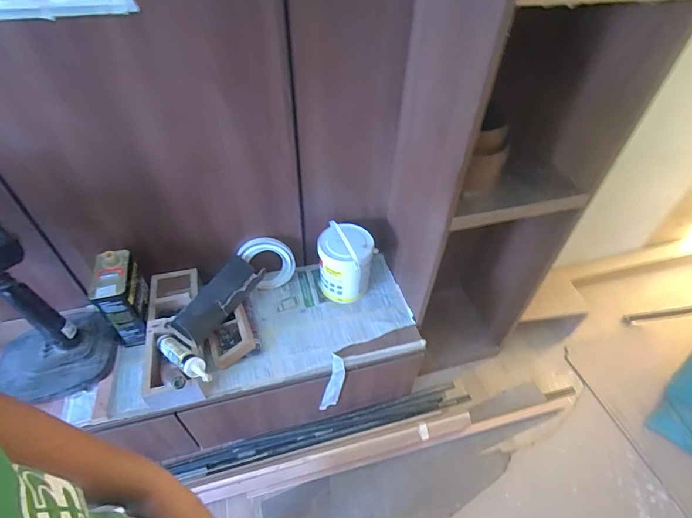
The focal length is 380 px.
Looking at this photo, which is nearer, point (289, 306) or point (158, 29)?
point (158, 29)

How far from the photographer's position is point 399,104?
1.071m

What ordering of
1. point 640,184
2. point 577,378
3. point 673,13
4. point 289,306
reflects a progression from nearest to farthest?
point 673,13 < point 289,306 < point 577,378 < point 640,184

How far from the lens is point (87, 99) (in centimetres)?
102.0

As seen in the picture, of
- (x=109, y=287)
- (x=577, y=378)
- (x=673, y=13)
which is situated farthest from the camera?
(x=577, y=378)

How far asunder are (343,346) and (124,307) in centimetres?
62.2

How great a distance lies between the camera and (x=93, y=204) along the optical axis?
116.7 cm

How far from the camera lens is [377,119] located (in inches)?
43.85

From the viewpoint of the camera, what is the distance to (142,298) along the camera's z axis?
1.173m

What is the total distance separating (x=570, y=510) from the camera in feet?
3.922

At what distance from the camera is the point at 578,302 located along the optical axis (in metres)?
1.530

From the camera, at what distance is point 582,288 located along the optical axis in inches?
69.61

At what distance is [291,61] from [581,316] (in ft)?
4.673

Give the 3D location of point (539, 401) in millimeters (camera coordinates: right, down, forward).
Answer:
(721, 530, 1429)

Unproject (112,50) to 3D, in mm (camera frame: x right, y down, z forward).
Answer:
(-561, -502, 922)

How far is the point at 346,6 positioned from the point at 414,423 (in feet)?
4.112

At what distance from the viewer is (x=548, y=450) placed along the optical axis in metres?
1.307

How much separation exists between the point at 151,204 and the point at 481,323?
1.291 meters

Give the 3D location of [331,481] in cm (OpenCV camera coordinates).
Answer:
(-4.8, 71.4, 122.6)

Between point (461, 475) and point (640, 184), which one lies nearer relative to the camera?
point (461, 475)

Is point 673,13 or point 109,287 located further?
point 109,287

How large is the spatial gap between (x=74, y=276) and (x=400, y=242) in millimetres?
1019

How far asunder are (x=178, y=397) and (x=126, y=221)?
1.901 feet
